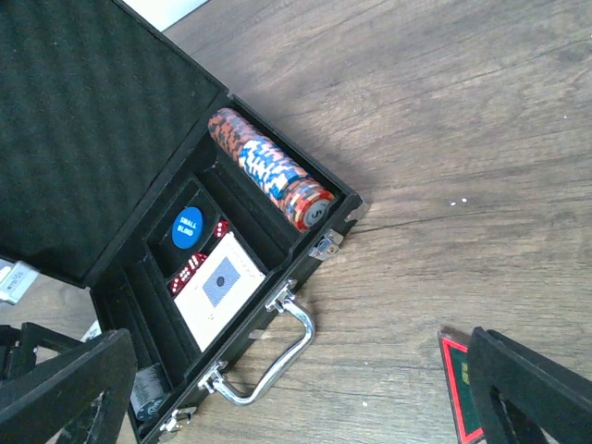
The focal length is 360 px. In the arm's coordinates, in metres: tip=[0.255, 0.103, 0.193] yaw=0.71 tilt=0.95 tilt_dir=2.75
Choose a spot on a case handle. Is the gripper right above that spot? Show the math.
Case handle: pixel (215, 381)
Going straight down, the gripper lands at: (444, 359)
Offset right in the image ≈ -0.177 m
Offset up in the image ≈ -0.016 m
Image right, in the arm's axes = (cos(yaw), sin(yaw)) = (cos(0.71), sin(0.71)) = (0.758, 0.652)
Image up, in the arm's axes = (-sin(yaw), cos(yaw)) = (-0.652, 0.758)
Move = offset right × image right + offset up × image up = -0.177 × (0.758, 0.652) + (-0.016) × (-0.652, 0.758) = (-0.124, -0.128) m
New position = tip + move = (0.255, 0.103) + (-0.124, -0.128) = (0.131, -0.025) m
Distance to move = √((-0.124)² + (-0.128)²) = 0.178 m
Lined up (within 0.02 m)? 0.178 ≥ 0.02, so no
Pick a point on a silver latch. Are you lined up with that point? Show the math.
Silver latch: pixel (327, 247)
Going straight down, the gripper lands at: (444, 359)
Offset right in the image ≈ -0.072 m
Offset up in the image ≈ 0.083 m
Image right, in the arm's axes = (cos(yaw), sin(yaw)) = (cos(0.71), sin(0.71)) = (0.758, 0.652)
Image up, in the arm's axes = (-sin(yaw), cos(yaw)) = (-0.652, 0.758)
Move = offset right × image right + offset up × image up = -0.072 × (0.758, 0.652) + 0.083 × (-0.652, 0.758) = (-0.109, 0.016) m
New position = tip + move = (0.255, 0.103) + (-0.109, 0.016) = (0.146, 0.119) m
Distance to move = √((-0.109)² + 0.016²) = 0.110 m
Lined up (within 0.02 m)? 0.110 ≥ 0.02, so no
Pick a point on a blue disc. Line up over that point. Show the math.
Blue disc: pixel (188, 227)
Going straight down, the gripper lands at: (444, 359)
Offset right in the image ≈ -0.249 m
Offset up in the image ≈ 0.137 m
Image right, in the arm's axes = (cos(yaw), sin(yaw)) = (cos(0.71), sin(0.71)) = (0.758, 0.652)
Image up, in the arm's axes = (-sin(yaw), cos(yaw)) = (-0.652, 0.758)
Move = offset right × image right + offset up × image up = -0.249 × (0.758, 0.652) + 0.137 × (-0.652, 0.758) = (-0.278, -0.059) m
New position = tip + move = (0.255, 0.103) + (-0.278, -0.059) = (-0.023, 0.044) m
Distance to move = √((-0.278)² + (-0.059)²) = 0.284 m
Lined up before the move (within 0.02 m)? 0.284 ≥ 0.02, so no
